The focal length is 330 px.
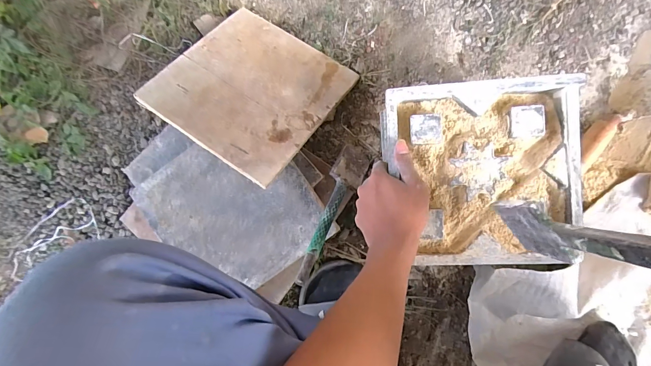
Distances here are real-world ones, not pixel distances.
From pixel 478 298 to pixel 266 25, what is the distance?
21.71 inches

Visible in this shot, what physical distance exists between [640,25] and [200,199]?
73.0 cm

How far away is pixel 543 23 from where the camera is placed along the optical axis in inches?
20.27

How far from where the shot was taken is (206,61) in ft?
1.72

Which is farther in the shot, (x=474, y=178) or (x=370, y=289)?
(x=474, y=178)

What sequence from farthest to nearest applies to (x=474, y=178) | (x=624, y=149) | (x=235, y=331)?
(x=624, y=149), (x=474, y=178), (x=235, y=331)

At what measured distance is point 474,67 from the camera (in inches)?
20.90

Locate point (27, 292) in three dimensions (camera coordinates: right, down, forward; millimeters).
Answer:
(-159, 59, 177)

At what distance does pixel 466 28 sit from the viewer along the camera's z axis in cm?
53.6

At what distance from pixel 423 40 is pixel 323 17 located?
177mm

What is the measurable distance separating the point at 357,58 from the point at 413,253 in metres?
0.36

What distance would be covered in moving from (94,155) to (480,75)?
69.8 centimetres

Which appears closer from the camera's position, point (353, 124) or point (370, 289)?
point (370, 289)

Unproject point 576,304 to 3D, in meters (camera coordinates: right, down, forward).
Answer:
(0.332, 0.161, 0.417)

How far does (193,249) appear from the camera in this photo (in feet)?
1.71

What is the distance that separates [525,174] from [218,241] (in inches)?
17.59

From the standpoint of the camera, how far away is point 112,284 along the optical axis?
0.18 meters

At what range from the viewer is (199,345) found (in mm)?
200

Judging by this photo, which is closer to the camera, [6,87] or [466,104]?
[466,104]

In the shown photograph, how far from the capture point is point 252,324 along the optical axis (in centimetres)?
23.3

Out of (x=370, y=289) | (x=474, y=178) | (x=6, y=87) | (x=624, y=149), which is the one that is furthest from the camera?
(x=6, y=87)

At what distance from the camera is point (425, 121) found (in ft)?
1.36

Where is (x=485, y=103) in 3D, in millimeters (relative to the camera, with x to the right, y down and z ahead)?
(199, -98, 402)
